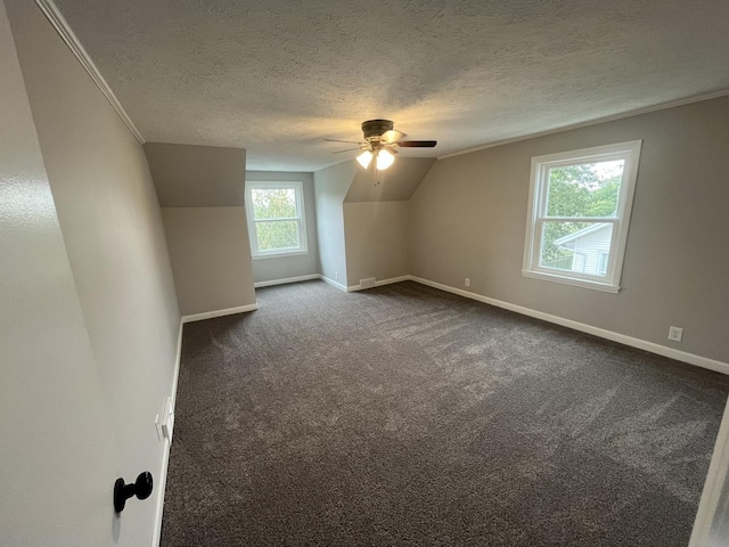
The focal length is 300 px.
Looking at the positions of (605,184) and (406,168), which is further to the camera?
(406,168)

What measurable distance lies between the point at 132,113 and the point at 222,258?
231cm

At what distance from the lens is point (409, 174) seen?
4.80 metres

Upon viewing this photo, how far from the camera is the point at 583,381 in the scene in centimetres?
248

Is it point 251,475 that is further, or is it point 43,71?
point 251,475

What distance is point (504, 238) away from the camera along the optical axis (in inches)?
157

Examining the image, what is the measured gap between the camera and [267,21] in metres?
1.17

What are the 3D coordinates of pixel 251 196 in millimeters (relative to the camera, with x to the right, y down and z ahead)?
(-2006, -1361, 5336)

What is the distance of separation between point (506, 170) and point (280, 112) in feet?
9.52

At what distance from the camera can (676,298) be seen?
2.65 metres

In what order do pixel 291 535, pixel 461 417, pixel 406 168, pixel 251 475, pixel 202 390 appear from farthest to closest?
pixel 406 168, pixel 202 390, pixel 461 417, pixel 251 475, pixel 291 535

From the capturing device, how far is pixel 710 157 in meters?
2.36

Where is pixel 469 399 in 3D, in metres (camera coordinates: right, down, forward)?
(0.81, 0.97, 2.33)

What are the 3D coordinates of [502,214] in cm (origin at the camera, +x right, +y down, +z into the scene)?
(181, -77, 395)

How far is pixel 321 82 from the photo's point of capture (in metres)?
1.72

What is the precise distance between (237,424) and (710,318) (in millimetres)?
3841

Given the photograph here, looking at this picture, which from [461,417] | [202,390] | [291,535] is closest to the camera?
[291,535]

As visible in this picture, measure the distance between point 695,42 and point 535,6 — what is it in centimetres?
100

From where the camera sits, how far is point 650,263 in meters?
2.77

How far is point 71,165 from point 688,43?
275 centimetres

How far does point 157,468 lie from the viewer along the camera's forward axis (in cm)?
164

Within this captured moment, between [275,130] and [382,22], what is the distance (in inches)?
66.7

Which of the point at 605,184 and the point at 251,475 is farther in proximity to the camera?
the point at 605,184
